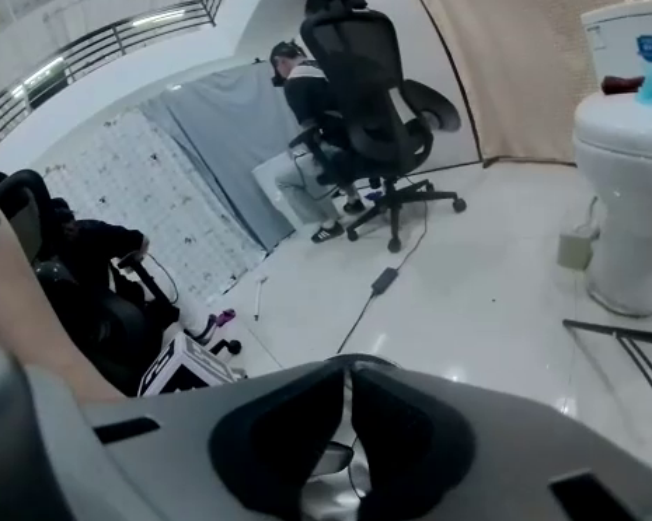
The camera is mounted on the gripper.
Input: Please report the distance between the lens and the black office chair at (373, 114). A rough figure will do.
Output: 69 cm
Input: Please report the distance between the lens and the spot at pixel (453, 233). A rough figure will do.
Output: 80 cm
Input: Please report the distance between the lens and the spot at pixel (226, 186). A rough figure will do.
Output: 164 cm
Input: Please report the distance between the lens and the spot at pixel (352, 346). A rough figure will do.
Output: 65 cm
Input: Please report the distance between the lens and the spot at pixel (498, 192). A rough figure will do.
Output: 83 cm
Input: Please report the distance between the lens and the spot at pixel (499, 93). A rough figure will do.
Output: 75 cm
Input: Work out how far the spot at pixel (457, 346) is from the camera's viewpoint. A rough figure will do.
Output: 46 cm
